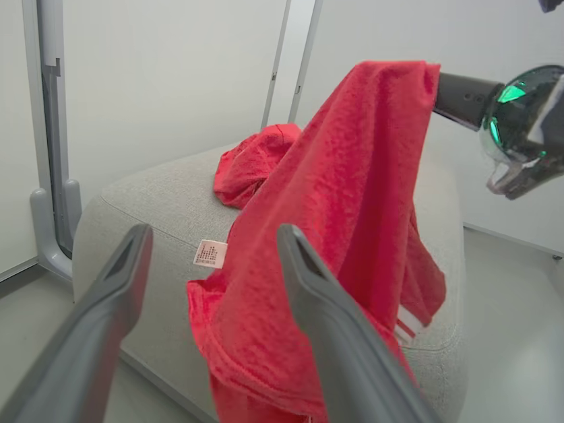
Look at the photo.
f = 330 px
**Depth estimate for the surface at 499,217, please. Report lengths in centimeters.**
The surface at 499,217 appears at a camera distance of 140.9 centimeters.

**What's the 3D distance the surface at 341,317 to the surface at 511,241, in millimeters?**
Going straight from the surface at 341,317 to the surface at 511,241 covers 1650 millimeters.

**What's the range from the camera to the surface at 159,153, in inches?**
Measured from the camera, the surface at 159,153 is 37.3 inches away.

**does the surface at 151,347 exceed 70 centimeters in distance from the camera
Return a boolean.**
False

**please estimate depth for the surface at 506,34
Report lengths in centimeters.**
The range from the camera to the surface at 506,34 is 114.1 centimeters.

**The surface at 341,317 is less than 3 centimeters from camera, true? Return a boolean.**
False

